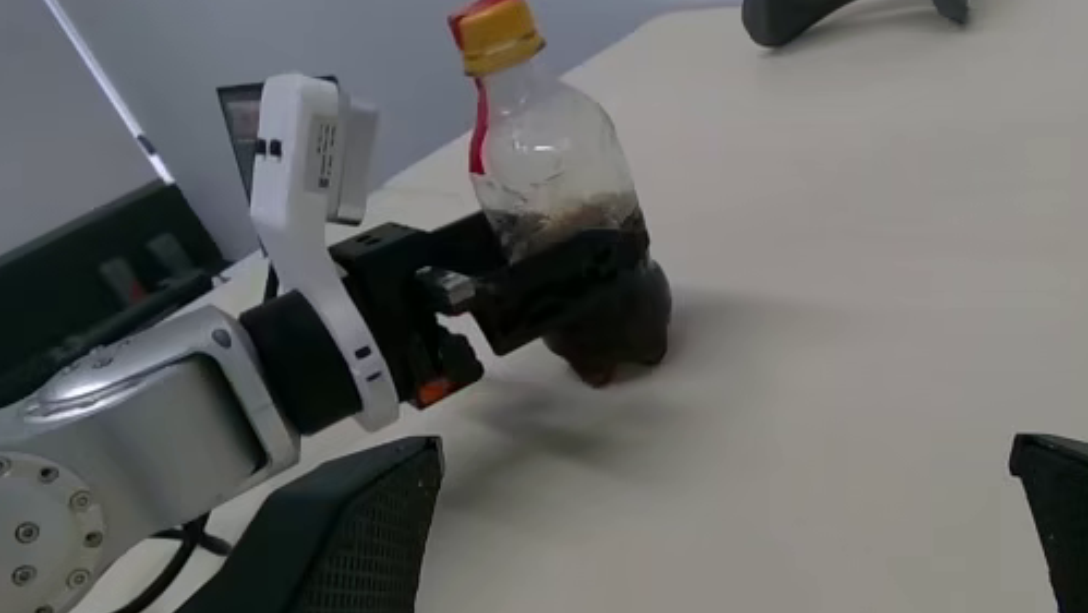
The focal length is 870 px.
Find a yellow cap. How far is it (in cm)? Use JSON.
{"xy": [493, 31], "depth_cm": 29.8}
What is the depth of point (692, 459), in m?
0.313
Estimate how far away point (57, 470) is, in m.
0.245
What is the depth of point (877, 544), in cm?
25.4
